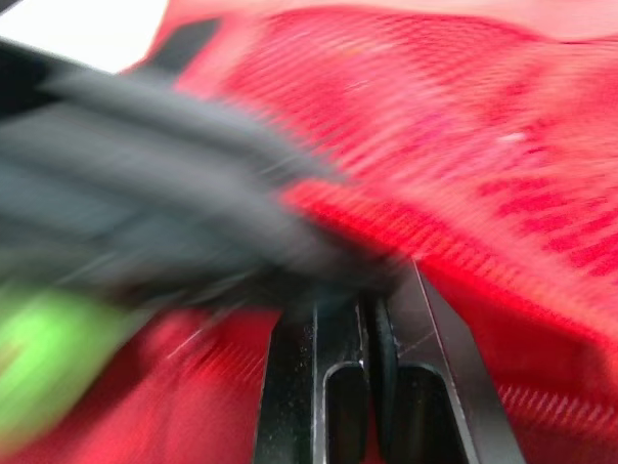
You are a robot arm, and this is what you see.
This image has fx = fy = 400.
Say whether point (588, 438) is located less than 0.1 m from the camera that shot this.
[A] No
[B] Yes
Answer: [B]
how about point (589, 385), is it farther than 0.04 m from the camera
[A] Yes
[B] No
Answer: [A]
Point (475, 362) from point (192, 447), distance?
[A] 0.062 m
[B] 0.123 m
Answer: [A]
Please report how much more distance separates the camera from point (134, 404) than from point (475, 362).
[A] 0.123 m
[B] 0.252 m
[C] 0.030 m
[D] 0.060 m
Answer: [C]
